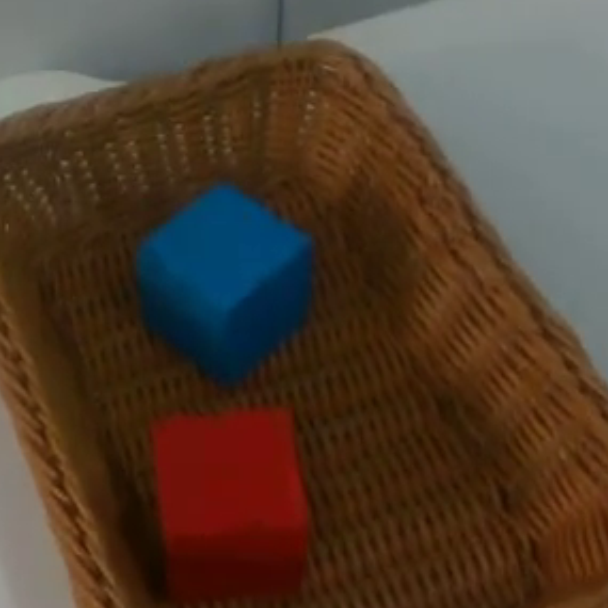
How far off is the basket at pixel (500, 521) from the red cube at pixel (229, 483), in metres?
approximately 0.114 m
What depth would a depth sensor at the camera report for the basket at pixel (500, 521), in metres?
approximately 0.491 m
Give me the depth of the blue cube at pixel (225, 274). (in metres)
approximately 0.500 m
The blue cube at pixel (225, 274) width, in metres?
approximately 0.067 m
